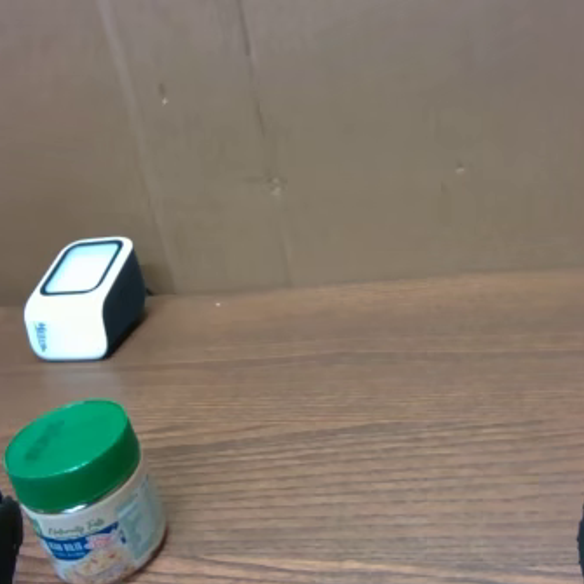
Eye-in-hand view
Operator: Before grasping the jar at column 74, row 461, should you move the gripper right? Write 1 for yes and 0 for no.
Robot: 0
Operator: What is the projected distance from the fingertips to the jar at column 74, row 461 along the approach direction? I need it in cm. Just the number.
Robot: 15.4
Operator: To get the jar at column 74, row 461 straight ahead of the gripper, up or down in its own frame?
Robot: down
